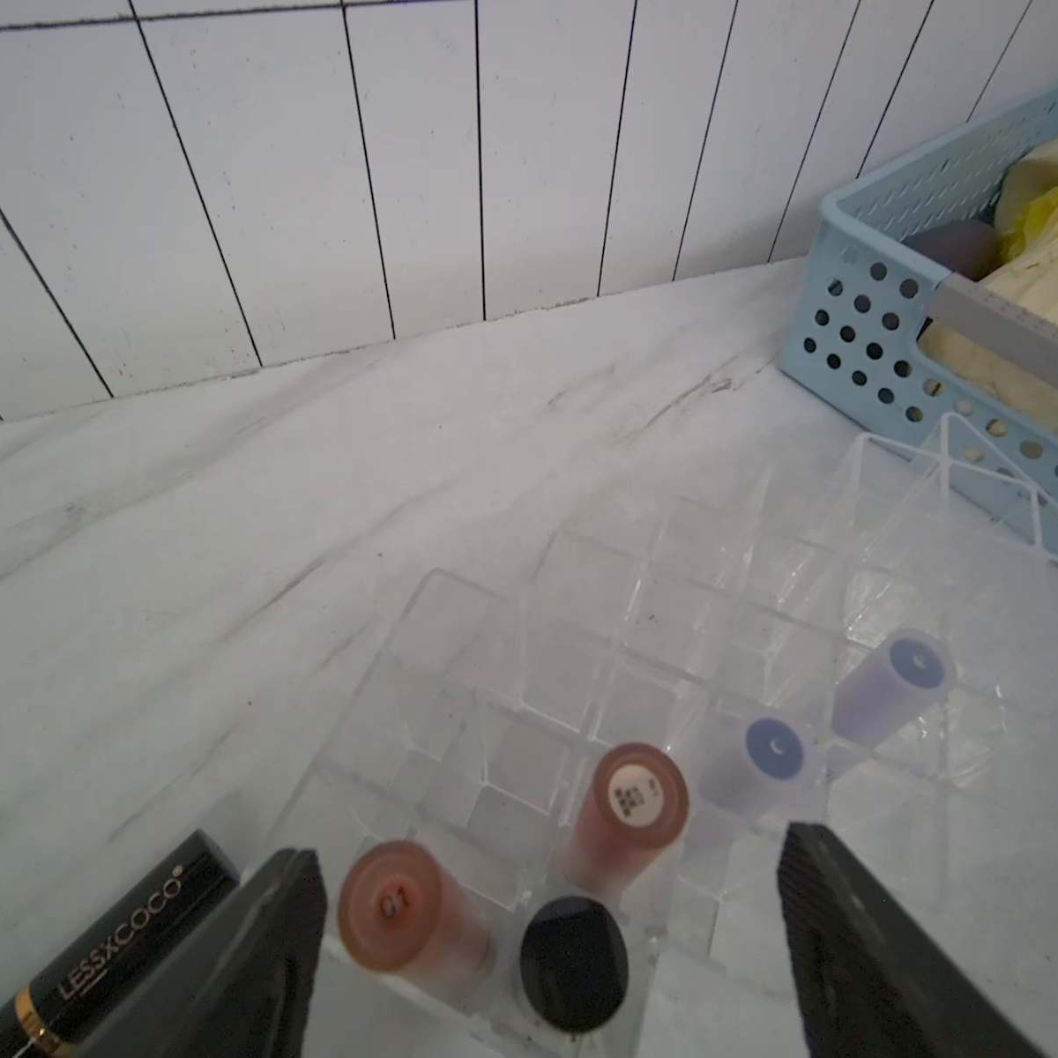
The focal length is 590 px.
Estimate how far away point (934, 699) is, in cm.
14.1
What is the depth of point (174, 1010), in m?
0.06
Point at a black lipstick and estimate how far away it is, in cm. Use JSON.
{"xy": [572, 963], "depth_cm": 10.4}
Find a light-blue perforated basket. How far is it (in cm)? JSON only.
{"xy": [858, 339], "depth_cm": 27.7}
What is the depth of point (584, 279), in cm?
37.5
